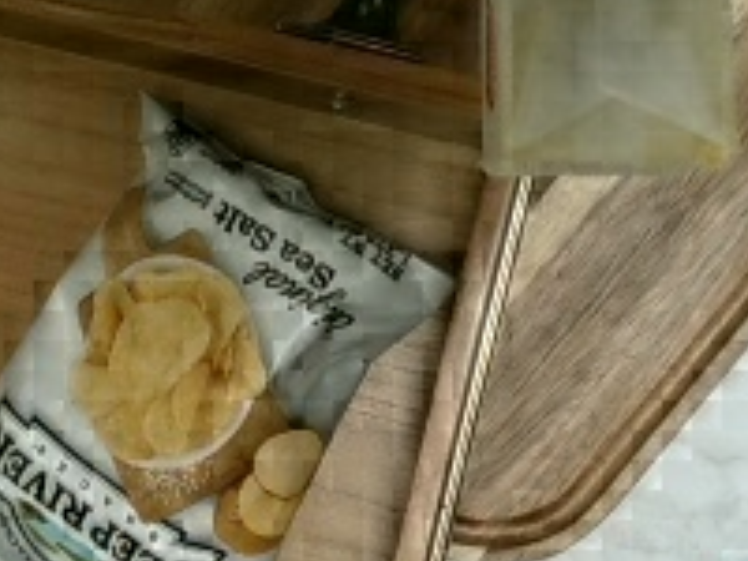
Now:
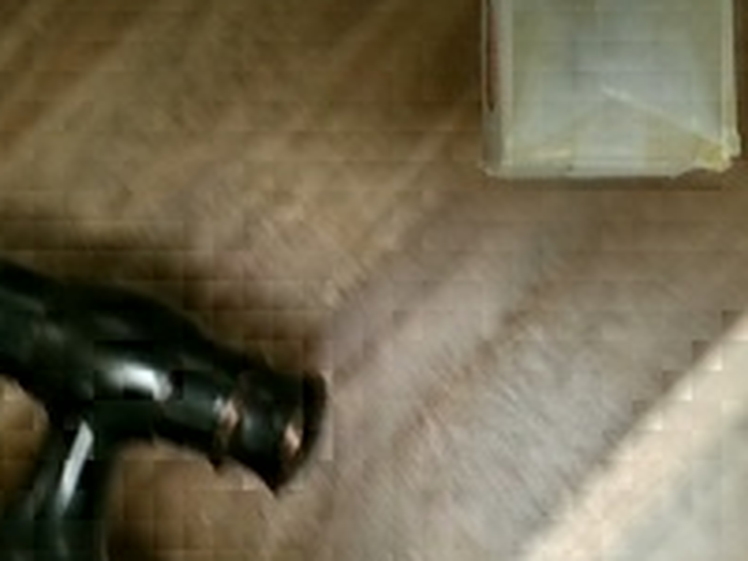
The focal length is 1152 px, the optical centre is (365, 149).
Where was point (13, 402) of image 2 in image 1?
hidden
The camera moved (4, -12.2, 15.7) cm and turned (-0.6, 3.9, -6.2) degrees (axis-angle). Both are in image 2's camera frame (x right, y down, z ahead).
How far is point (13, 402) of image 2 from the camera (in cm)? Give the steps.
In image 1: hidden, so can't triangulate
Depth by eye ≈ 29.3 cm
